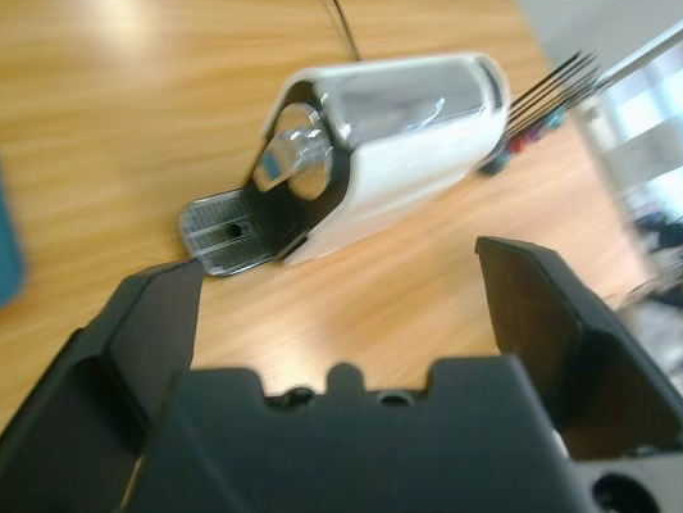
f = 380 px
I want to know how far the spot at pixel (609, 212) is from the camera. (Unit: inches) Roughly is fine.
35 in
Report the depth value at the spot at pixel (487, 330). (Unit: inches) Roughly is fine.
23 in
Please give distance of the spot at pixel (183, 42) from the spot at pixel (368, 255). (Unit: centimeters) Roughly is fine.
34 cm
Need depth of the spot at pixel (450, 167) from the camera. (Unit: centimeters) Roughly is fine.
35 cm
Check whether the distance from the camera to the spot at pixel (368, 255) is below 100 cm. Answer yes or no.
Yes
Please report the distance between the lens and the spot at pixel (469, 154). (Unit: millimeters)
355 mm
